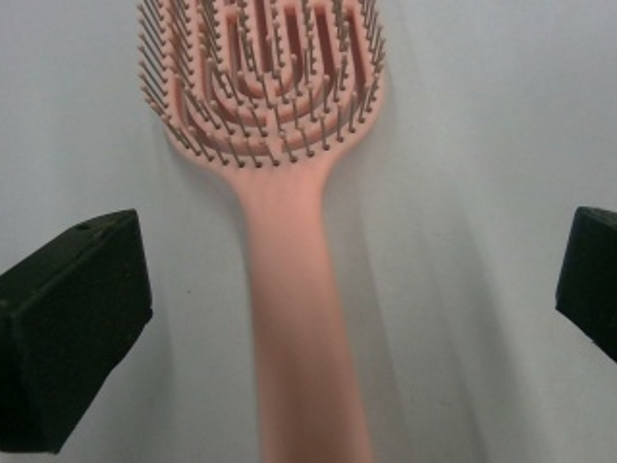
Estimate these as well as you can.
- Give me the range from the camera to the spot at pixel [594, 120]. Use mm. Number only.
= 135
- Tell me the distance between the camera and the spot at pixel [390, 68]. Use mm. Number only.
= 142
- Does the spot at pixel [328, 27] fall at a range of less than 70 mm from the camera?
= no
